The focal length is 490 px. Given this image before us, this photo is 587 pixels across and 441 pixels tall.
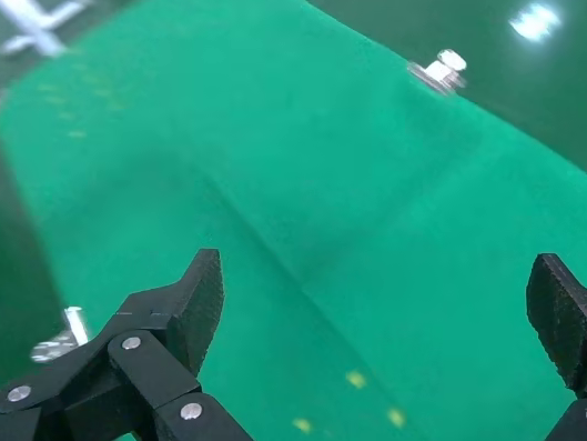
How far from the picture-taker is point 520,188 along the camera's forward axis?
0.530 metres

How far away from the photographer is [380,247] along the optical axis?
0.568 meters

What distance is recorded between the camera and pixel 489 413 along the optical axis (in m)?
0.430

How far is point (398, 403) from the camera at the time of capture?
46.9cm

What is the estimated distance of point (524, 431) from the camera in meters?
0.414

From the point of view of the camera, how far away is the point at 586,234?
479 mm

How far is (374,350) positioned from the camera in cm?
50.4
